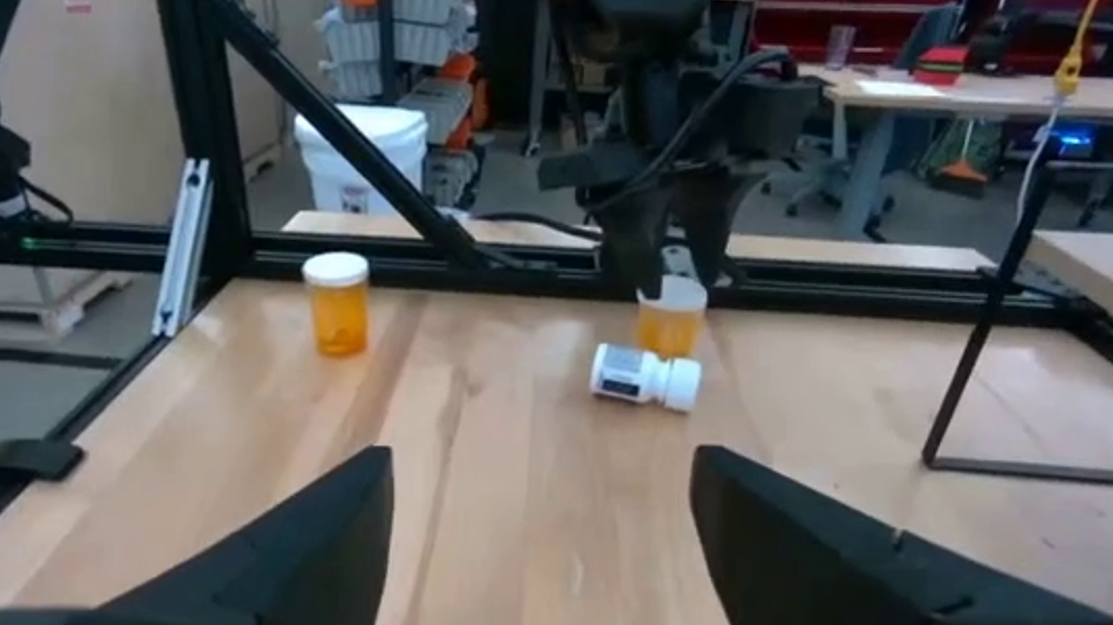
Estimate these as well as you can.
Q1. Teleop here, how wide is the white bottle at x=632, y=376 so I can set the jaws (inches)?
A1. 1.3 inches

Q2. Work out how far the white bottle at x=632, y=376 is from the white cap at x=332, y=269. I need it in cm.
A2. 21.8 centimeters

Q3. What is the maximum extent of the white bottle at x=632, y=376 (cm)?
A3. 6.7 centimeters

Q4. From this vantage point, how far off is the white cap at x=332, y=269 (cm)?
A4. 47.6 centimeters

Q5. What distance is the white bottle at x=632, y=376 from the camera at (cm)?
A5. 43.8 centimeters

